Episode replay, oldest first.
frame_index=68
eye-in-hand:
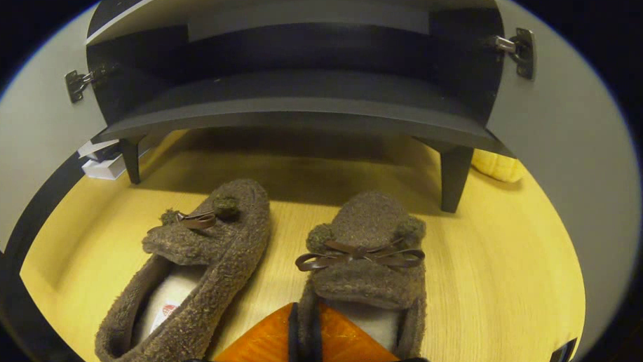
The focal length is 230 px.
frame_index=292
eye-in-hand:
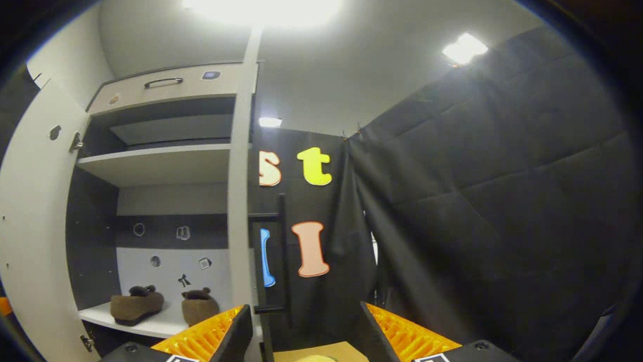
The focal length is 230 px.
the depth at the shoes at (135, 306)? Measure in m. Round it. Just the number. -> 0.29
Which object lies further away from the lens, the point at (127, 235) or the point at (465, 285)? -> point at (465, 285)
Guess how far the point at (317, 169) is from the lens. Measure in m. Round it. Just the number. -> 1.23
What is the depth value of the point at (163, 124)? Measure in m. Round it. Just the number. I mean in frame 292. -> 0.52
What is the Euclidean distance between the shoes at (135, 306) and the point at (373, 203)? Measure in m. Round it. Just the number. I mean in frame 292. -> 1.07
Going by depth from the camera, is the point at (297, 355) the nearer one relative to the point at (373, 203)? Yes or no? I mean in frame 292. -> Yes
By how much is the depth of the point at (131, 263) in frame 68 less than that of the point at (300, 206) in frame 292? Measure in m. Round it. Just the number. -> 0.96
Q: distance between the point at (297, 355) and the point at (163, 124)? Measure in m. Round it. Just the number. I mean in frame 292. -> 1.16
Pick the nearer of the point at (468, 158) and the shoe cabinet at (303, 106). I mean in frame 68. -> shoe cabinet at (303, 106)
